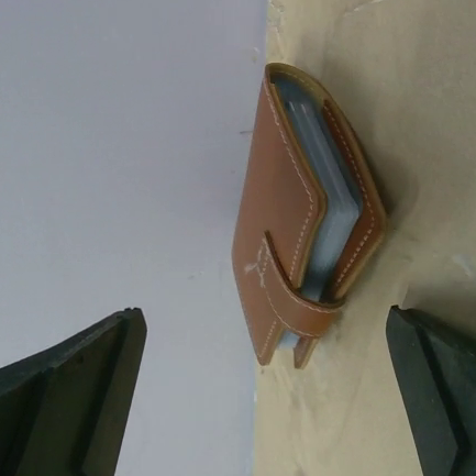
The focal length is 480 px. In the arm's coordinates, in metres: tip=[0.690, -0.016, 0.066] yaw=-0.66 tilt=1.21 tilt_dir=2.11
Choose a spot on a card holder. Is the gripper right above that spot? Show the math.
Card holder: pixel (306, 213)
Spot straight below the gripper: (355, 288)
Offset right in the picture: about -0.007 m
Offset up in the picture: about 0.027 m
Picture right, in the arm's axes = (cos(yaw), sin(yaw)) = (cos(-0.66), sin(-0.66)) = (0.790, -0.613)
Picture up, in the arm's axes = (-sin(yaw), cos(yaw)) = (0.613, 0.790)
Move = offset right * picture right + offset up * picture up = -0.007 * (0.790, -0.613) + 0.027 * (0.613, 0.790) = (0.011, 0.026) m
Goal = tip + move = (0.690, -0.016) + (0.011, 0.026) = (0.701, 0.010) m
Length of the move = sqrt(0.011^2 + 0.026^2) = 0.028 m
Lined up (within 0.02 m)? 0.028 >= 0.02, so no
